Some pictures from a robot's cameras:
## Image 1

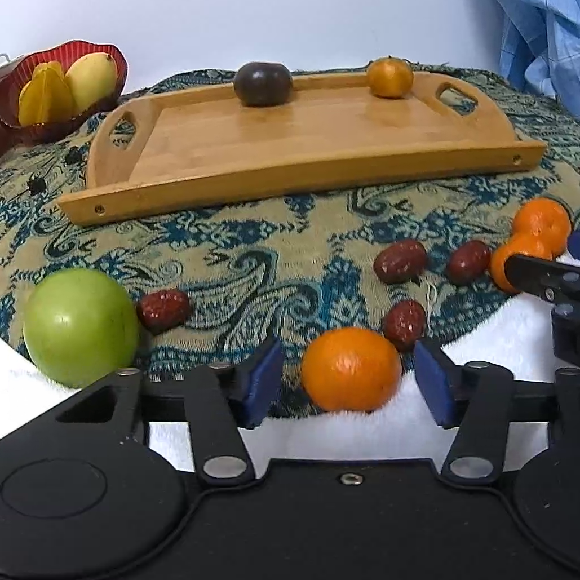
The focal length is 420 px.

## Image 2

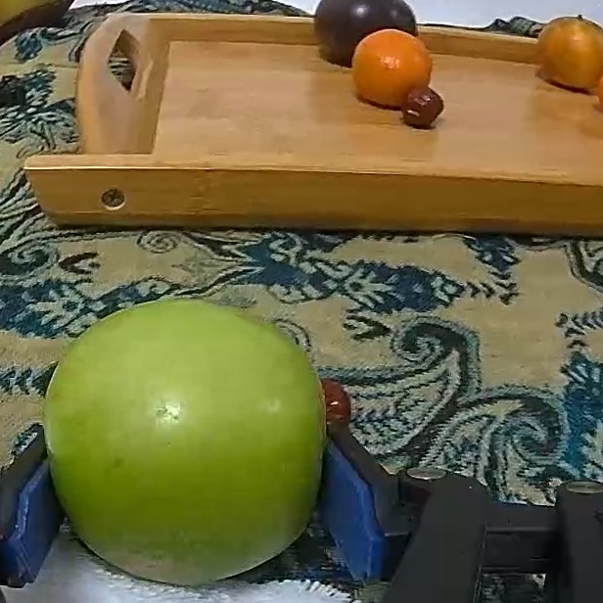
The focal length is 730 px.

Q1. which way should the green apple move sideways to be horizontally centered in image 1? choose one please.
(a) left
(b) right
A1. (b) right

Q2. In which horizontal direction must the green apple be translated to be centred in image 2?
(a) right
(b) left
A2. (a) right

